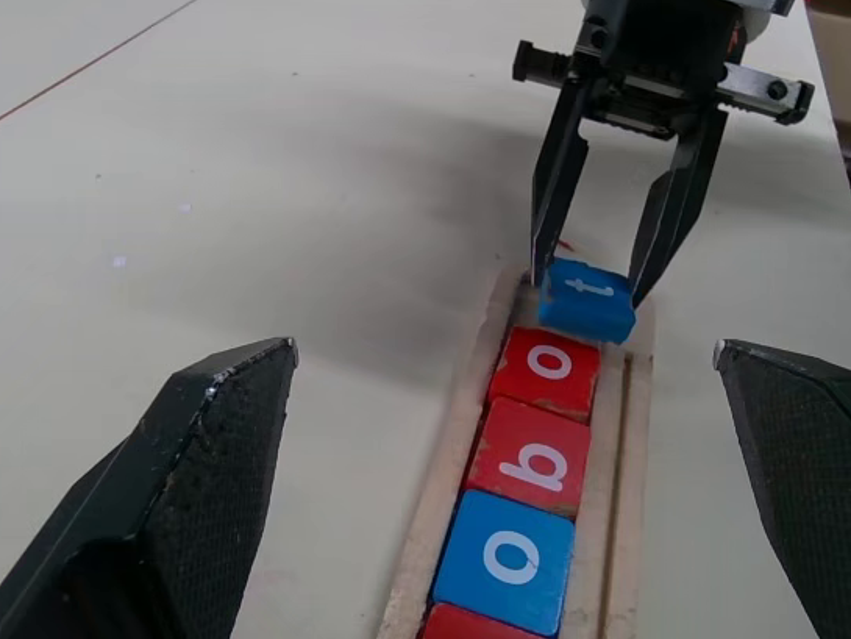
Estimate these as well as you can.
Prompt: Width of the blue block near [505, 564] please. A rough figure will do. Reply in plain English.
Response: Looks like 0.03 m.

